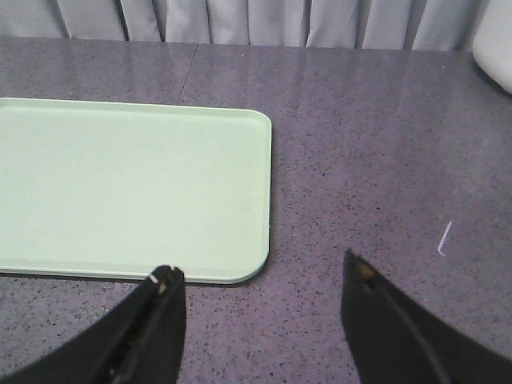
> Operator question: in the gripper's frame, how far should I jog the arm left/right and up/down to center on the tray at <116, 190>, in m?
The in-plane displacement from the gripper axis to the tray at <116, 190> amounts to 0.143 meters to the left and 0.075 meters down.
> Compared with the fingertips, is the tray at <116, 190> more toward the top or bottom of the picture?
The tray at <116, 190> is closer to the top edge than the fingertips.
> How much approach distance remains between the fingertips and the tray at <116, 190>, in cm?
Depth-wise, along the approach, the tray at <116, 190> lies in front of the fingers by 27.0 centimeters.
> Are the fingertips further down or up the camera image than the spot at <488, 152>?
The fingertips are further down in the camera image.
